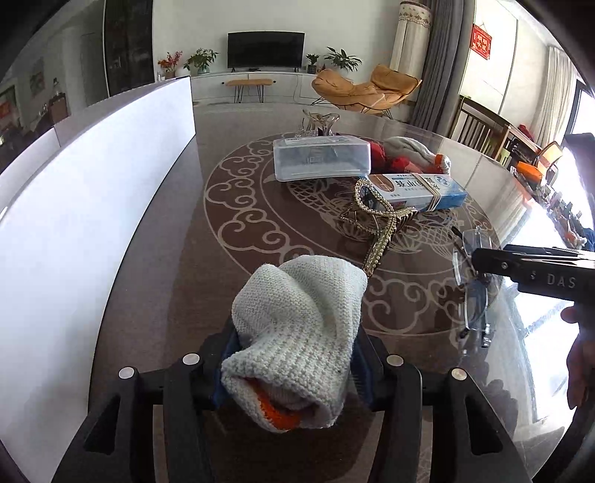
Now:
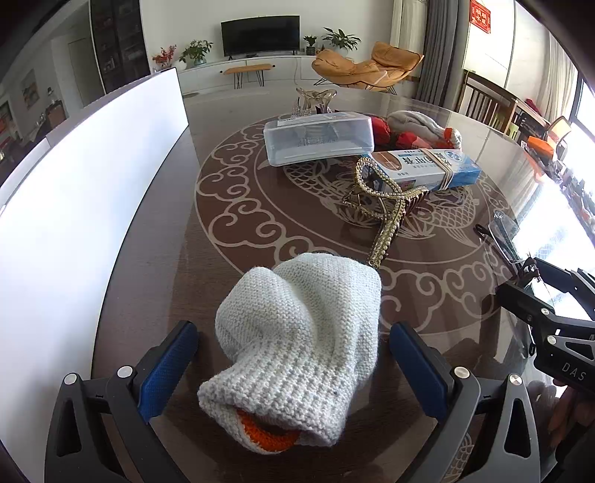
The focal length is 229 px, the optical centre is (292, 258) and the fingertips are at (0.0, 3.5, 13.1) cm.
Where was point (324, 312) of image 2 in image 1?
[324, 302]
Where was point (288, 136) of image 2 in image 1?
[294, 155]
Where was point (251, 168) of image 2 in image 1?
[258, 181]
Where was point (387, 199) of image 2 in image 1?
[380, 217]
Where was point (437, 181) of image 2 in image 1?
[426, 203]
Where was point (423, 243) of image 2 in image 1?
[410, 257]
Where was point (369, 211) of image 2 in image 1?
[364, 227]
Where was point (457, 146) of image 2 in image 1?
[446, 171]
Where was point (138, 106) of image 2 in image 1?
[151, 112]
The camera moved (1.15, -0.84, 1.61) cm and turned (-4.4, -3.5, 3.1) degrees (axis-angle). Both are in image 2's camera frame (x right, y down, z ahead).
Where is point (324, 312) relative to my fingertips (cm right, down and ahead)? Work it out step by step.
Match in image 1: (324, 302)
Lens distortion: small
Corrected for the turn = (324, 302) rotated by (4.4, 3.5, -3.1) degrees = (340, 282)
Parallax in y = 282 − 312 = -30 px
Pixels from centre = 282 − 258 = 24 px
Depth = (focal length × move down − pixels from centre × move ahead) ÷ parallax = (229 × (-0.84) − 24 × 1.61) ÷ (-30) = (-192.36 − 38.64) ÷ (-30) = -231 ÷ (-30) = 7.7 cm
Right of the camera = (x − centre x) × depth ÷ focal length = (324 − 292) × 7.7 ÷ 229 = 1.1 cm
Down from the camera = (y − centre y) × depth ÷ focal length = (312 − 258) × 7.7 ÷ 229 = 1.8 cm
Offset = (right, down, depth) − fingertips = (1.1, 1.8, 7.7) − (0.0, 3.5, 13.1) = (1.1, -1.7, -5.4) cm
Would closing now pinch that exact spot? no
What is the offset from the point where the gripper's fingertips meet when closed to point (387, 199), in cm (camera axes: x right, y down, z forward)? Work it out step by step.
Match in image 1: (380, 217)
Lens distortion: small
Corrected for the turn = (380, 217) rotated by (4.4, 3.5, -3.1) degrees = (395, 192)
Parallax in x = 395 − 387 = 8 px, too small to triangulate
Estimated depth ≈ 13.9 cm
Right of the camera ≈ 6.3 cm
Down from the camera ≈ -3.9 cm
Offset = (right, down, depth) − fingertips = (6.3, -3.9, 13.9) − (0.0, 3.5, 13.1) = (6.3, -7.4, 0.8) cm
Would closing now pinch that exact spot? no
